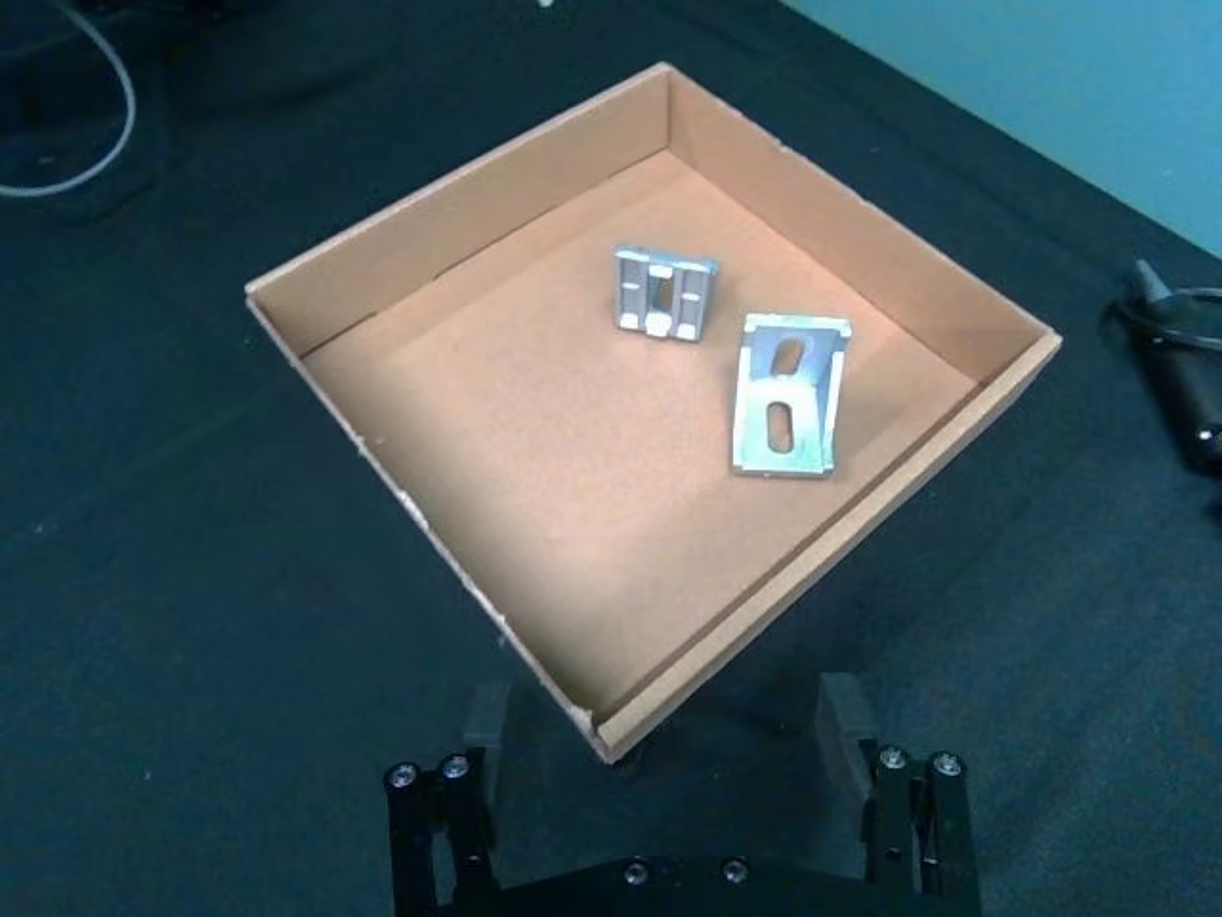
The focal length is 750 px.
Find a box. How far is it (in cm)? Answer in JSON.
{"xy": [554, 444], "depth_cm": 27.6}
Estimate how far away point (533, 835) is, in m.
0.215
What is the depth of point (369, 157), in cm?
35.8
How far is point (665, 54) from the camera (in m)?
0.394
